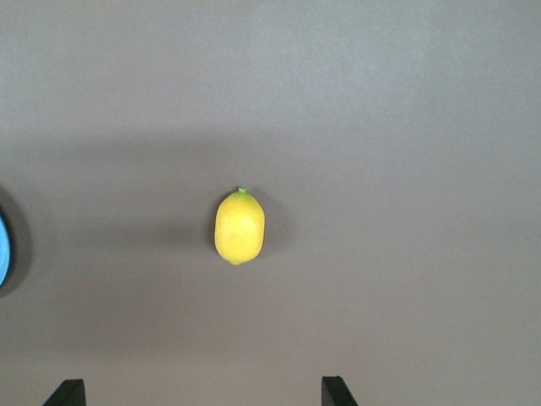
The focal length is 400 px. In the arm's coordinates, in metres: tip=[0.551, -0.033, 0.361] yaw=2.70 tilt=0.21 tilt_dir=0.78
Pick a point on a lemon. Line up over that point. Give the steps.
Lemon: at (241, 216)
Going straight down, the gripper lands at: (238, 202)
Gap right in the picture ≈ 0.003 m
Gap up in the picture ≈ -0.014 m
Picture right, in the arm's axes = (cos(yaw), sin(yaw)) = (cos(2.70), sin(2.70)) = (-0.904, 0.427)
Picture up, in the arm's axes = (-sin(yaw), cos(yaw)) = (-0.427, -0.904)
Move = gap right · picture right + gap up · picture up = 0.003 · (-0.904, 0.427) + (-0.014) · (-0.427, -0.904) = (0.003, 0.014) m
Target = tip + move = (0.551, -0.033) + (0.003, 0.014) = (0.554, -0.019) m
Distance to move = √(0.003² + 0.014²) = 0.014 m
Lined up before the move (within 0.02 m)? 0.014 < 0.02, so yes
